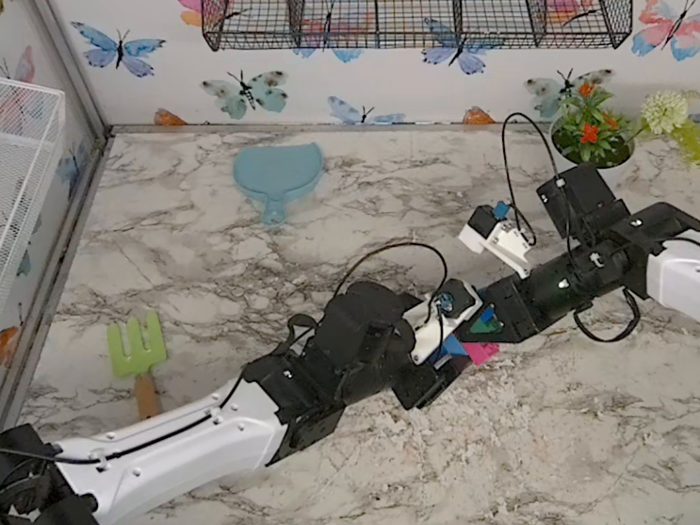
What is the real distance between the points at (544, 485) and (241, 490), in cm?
36.4
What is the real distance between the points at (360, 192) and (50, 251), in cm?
50.3
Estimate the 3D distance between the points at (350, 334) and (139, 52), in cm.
75.1
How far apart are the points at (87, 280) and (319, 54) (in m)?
0.498
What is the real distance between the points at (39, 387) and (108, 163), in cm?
40.7
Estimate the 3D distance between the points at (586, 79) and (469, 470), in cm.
67.1
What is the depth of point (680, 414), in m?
0.916
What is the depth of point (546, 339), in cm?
97.9
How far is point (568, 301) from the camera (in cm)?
72.2
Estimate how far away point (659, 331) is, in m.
0.991
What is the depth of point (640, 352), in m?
0.972
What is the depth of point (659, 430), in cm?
90.3
